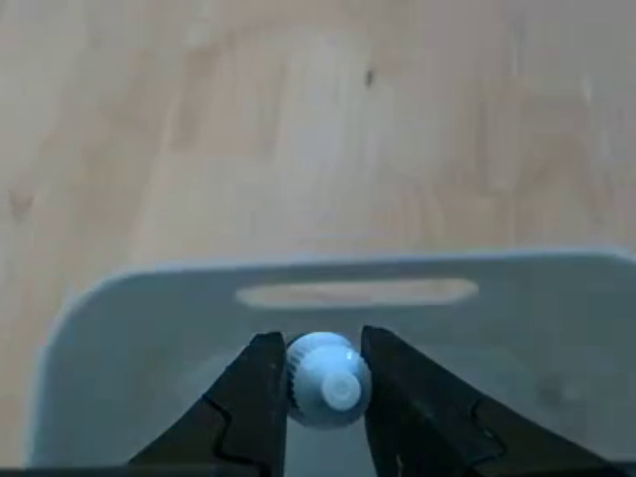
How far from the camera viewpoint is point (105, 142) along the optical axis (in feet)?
0.71

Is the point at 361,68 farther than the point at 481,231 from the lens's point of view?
Yes

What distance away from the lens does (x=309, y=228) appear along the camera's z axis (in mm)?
200

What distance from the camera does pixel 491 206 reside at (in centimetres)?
19.9

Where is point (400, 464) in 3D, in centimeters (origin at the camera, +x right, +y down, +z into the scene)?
(1.2, 3.3, 8.0)

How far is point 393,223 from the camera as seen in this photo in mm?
199

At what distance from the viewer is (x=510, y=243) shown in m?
0.20

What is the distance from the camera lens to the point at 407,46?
0.729 ft

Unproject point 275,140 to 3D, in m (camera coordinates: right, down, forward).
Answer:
(-0.017, -0.038, 0.212)

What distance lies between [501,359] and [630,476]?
11.8 cm

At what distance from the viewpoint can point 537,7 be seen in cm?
22.5

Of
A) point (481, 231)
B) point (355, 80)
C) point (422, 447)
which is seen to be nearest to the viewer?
point (422, 447)

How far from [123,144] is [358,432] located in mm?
141

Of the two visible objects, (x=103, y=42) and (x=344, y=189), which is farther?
(x=103, y=42)

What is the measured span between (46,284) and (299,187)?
103 millimetres

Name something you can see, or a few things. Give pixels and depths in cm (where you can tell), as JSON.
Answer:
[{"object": "grey tray", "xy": [533, 329]}, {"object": "small bottle", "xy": [326, 381], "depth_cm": 8.9}]

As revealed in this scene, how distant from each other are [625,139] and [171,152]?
0.17 m

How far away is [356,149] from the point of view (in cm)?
20.9
